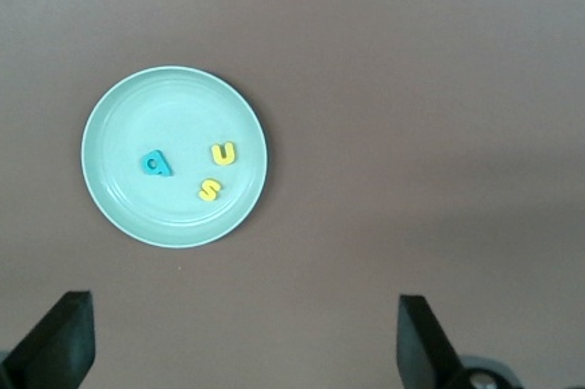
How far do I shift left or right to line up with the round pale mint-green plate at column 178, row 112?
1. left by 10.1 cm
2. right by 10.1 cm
1.
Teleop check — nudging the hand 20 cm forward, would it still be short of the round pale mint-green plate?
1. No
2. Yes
2.
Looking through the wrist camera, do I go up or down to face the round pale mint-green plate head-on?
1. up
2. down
1.
